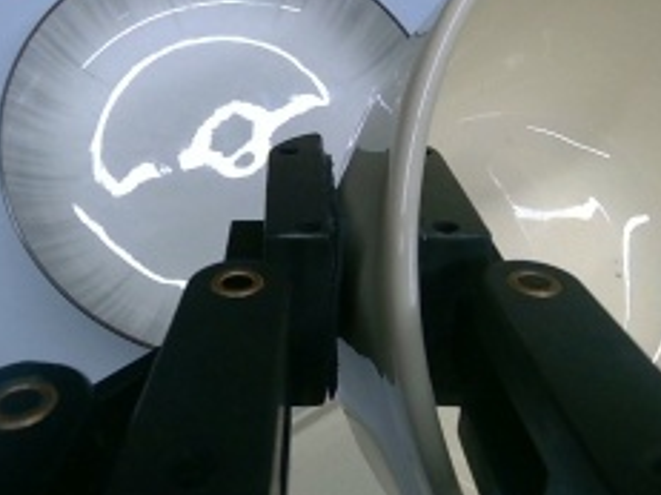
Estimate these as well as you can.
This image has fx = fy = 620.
Q: Which lies at a shorter distance from the camera: pixel (x=64, y=15) or pixel (x=424, y=92)?
A: pixel (x=424, y=92)
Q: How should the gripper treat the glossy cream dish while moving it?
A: Keep a firm but gentle hold on the rim and move it slowly so it doesn't slip or knock into anything.
Q: What's the range from the camera to pixel (x=588, y=241)?
A: 161 millimeters
Q: For my depth test, please say which of pixel (x=384, y=407) and the plate seen at (x=161, y=161) is the farther object.
A: the plate seen at (x=161, y=161)
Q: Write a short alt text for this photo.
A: A black gripper holds the rim of a shiny cream dish, with a round grey-white dish with a dark edge to the left.
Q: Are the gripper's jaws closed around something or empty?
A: Closed around a rim
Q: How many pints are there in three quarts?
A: Six pints
Q: How far apart are pixel (x=359, y=336) and the plate seen at (x=161, y=161) in real space, point to point?
A: 200 millimeters
